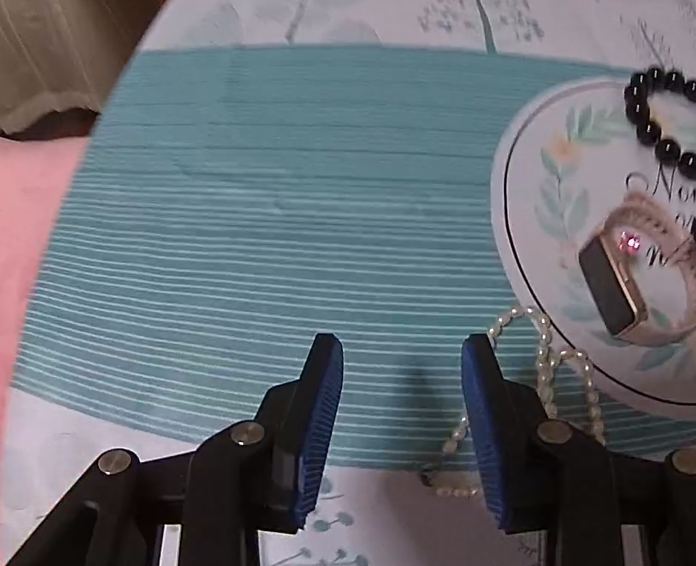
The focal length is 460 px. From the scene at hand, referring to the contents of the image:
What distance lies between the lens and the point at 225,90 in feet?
0.81

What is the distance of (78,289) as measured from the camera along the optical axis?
203 mm

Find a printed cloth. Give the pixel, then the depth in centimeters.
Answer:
(342, 172), 21.6 centimeters

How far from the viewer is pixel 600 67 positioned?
23.6 cm

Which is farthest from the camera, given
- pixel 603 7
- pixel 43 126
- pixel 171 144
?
pixel 43 126

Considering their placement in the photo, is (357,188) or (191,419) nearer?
(191,419)

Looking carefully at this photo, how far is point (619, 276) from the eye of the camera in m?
0.16

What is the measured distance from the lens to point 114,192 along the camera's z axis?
22.5 cm

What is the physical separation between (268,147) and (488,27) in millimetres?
167

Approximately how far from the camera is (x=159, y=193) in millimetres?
221

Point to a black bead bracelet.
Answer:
[686, 124]

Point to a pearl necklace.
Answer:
(543,364)

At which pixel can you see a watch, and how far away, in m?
(620, 287), 0.158 m

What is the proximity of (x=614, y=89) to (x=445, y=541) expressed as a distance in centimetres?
26.4

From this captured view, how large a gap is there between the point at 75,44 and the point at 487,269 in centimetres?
109.2

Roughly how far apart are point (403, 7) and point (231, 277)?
0.22 metres

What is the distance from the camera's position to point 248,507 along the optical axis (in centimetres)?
7.1

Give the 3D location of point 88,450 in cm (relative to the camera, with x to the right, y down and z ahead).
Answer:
(-11.8, 7.8, 17.2)

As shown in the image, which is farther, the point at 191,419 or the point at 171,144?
the point at 171,144

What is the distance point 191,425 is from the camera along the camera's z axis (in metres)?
0.17

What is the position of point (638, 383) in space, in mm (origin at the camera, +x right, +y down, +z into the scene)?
(121, 47, 162)
